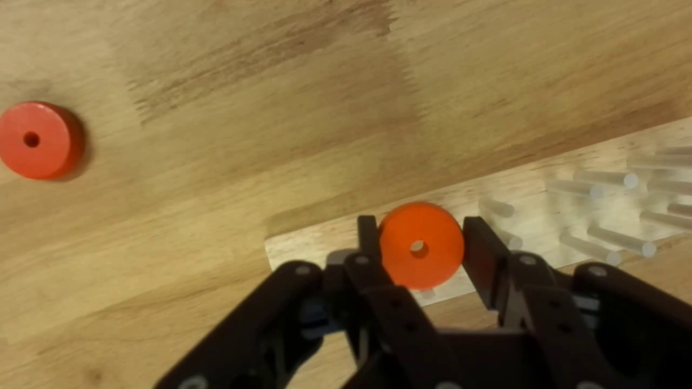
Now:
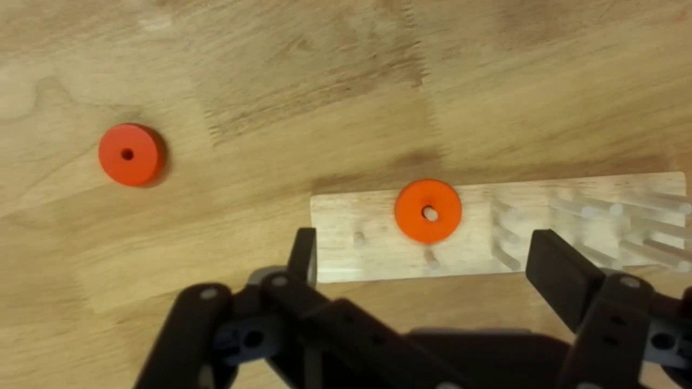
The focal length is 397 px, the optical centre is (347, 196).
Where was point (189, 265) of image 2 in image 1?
[123, 273]
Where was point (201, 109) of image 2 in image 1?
[124, 79]
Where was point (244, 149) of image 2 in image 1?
[180, 126]
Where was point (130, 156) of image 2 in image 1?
[35, 143]
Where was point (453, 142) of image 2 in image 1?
[433, 100]
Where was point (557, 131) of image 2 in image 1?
[555, 77]
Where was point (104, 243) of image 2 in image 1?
[14, 255]
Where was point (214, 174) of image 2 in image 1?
[146, 159]
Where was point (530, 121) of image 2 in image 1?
[522, 68]
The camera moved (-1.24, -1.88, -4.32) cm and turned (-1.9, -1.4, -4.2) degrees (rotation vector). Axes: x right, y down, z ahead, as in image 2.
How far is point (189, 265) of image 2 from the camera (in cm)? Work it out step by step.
In image 1: (123, 273)
Lens distortion: small
With the camera's turn undone = (123, 273) rotated by (1.9, 1.4, 4.2) degrees = (132, 243)
Parallax in x = 132 - 189 = -57 px
Pixels from centre = 132 - 347 = -215 px
Depth = (focal length · move right - pixels from centre · move ahead) / parallax = (397 · (-1.24) - (-215) · (-4.32)) / (-57) = (-492.28 - 928.8) / (-57) = -1421.08 / (-57) = 24.9 cm
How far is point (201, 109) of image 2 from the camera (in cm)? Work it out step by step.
In image 1: (124, 79)
Lens distortion: small
With the camera's turn undone = (124, 79) rotated by (1.9, 1.4, 4.2) degrees = (144, 50)
Parallax in y = 50 - 109 = -59 px
Pixels from centre = 50 - 196 = -146 px
Depth = (focal length · move down - pixels from centre · move ahead) / parallax = (397 · (-1.88) - (-146) · (-4.32)) / (-59) = (-746.36 - 630.72) / (-59) = -1377.08 / (-59) = 23.3 cm
